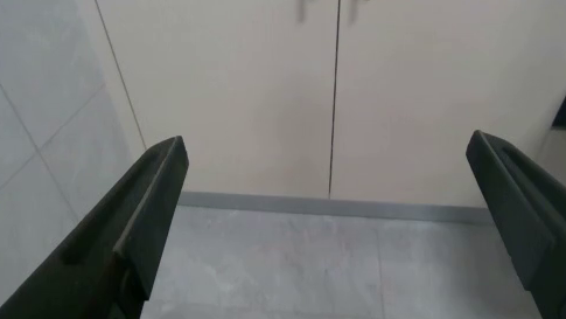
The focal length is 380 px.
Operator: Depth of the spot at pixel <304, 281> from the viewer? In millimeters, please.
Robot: 881
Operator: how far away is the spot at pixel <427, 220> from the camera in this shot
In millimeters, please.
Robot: 986
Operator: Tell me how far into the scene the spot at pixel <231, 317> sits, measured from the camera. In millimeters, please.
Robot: 821
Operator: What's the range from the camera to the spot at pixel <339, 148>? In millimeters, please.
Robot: 810
